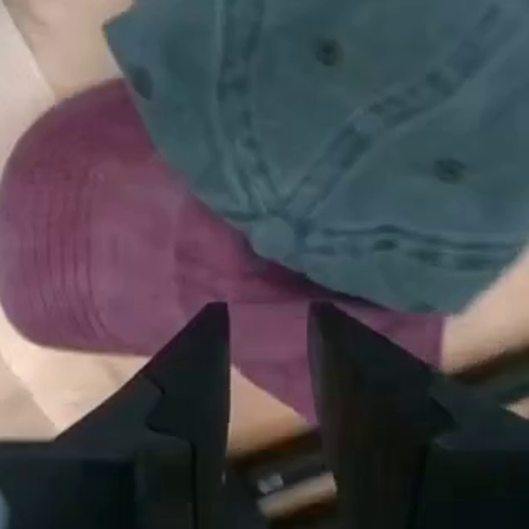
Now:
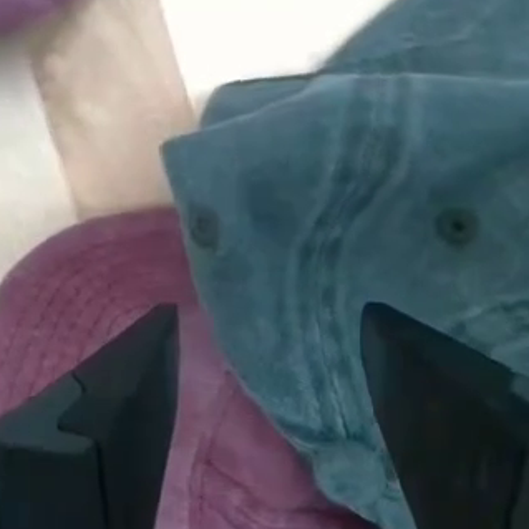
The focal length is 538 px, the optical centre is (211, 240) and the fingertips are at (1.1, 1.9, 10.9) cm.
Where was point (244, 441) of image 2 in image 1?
[202, 232]
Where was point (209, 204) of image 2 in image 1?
[141, 64]
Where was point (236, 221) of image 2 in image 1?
[162, 73]
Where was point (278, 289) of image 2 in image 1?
[205, 119]
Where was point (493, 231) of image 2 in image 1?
[351, 49]
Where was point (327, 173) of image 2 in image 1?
[217, 26]
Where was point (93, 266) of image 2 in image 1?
[74, 132]
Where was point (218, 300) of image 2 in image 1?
[161, 135]
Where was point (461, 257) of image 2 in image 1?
[336, 72]
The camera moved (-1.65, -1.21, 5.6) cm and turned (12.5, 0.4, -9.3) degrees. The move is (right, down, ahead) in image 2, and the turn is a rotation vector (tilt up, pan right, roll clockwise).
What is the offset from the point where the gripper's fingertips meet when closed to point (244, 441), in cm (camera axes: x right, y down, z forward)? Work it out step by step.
In image 1: (202, 232)
Lens distortion: small
With the camera's turn undone = (202, 232) rotated by (-12.5, -0.4, 9.3) degrees = (190, 349)
Disparity in y = 349 - 441 = -92 px
Pixels from centre = 349 - 240 = 109 px
Depth = (focal length × move down - pixels from centre × move ahead) / disparity = (538 × (-1.21) - 109 × 5.6) / (-92) = (-650.98 - 610.4) / (-92) = -1261.38 / (-92) = 13.7 cm
Right of the camera = (x - centre x) × depth / focal length = (244 - 211) × 13.7 / 538 = 0.8 cm
Down from the camera = (y - centre y) × depth / focal length = (441 - 240) × 13.7 / 538 = 5.1 cm
From the fingertips = (right, down, depth) - fingertips = (0.8, 5.1, 13.7) - (1.1, 1.9, 10.9) = (-0.3, 3.2, 2.8) cm
Between the fingers? no
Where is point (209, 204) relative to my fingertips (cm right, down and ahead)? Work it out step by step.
In image 1: (141, 64)
Lens distortion: small
With the camera's turn undone = (141, 64) rotated by (-12.5, -0.4, 9.3) degrees = (159, 178)
Disparity in x = 159 - 209 = -50 px
Pixels from centre = 159 - 211 = -52 px
Depth = (focal length × move right - pixels from centre × move ahead) / disparity = (538 × (-1.65) - (-52) × 5.6) / (-50) = (-887.7 - (-291.2)) / (-50) = -596.5 / (-50) = 11.9 cm
Right of the camera = (x - centre x) × depth / focal length = (209 - 211) × 11.9 / 538 = 0.0 cm
Down from the camera = (y - centre y) × depth / focal length = (204 - 240) × 11.9 / 538 = -0.8 cm
From the fingertips = (right, down, depth) - fingertips = (0.0, -0.8, 11.9) - (1.1, 1.9, 10.9) = (-1.1, -2.7, 1.0) cm
Between the fingers? no
